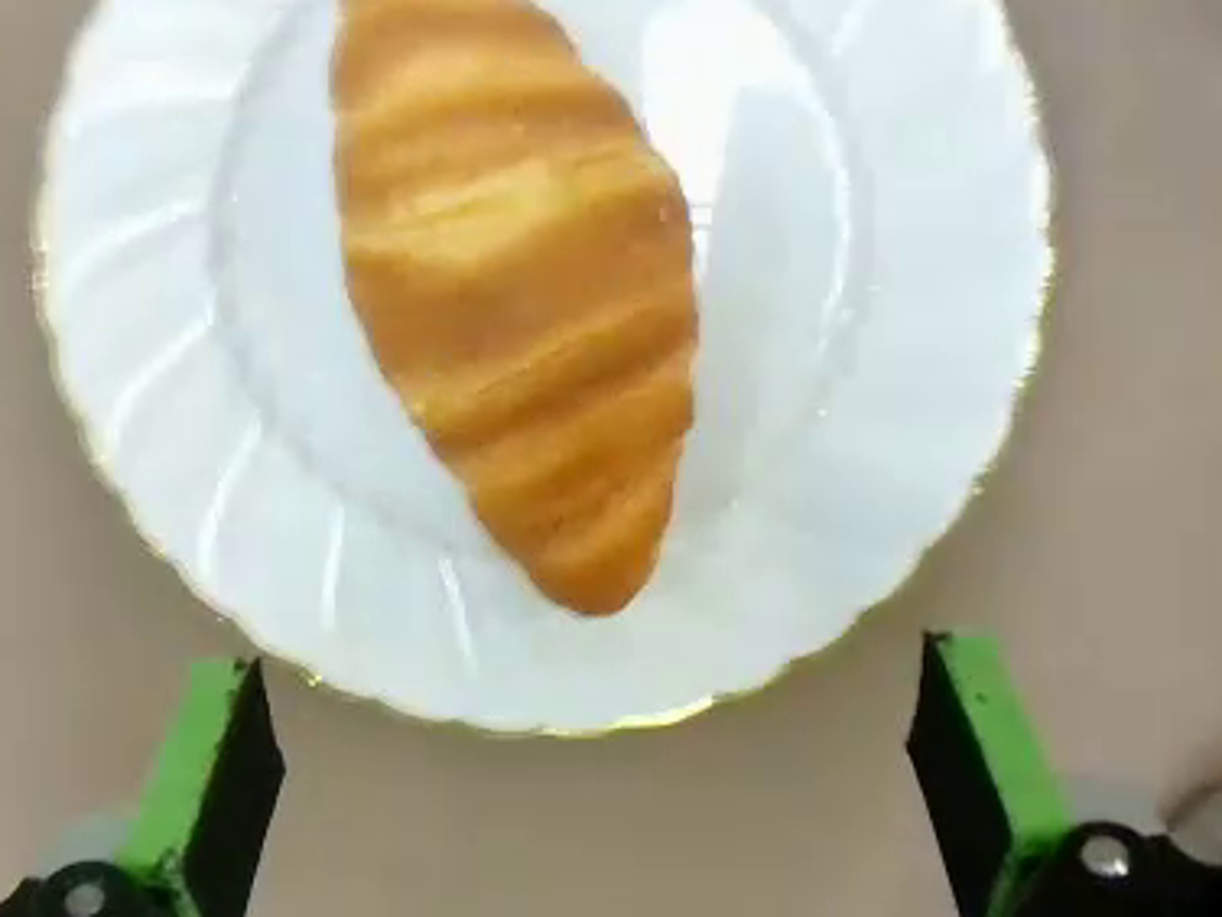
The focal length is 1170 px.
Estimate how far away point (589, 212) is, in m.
0.213
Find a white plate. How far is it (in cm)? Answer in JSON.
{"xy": [801, 30], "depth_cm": 24.0}
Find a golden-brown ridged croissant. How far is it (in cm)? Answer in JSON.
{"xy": [511, 209], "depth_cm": 21.2}
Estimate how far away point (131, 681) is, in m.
0.281
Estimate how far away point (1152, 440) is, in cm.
25.0
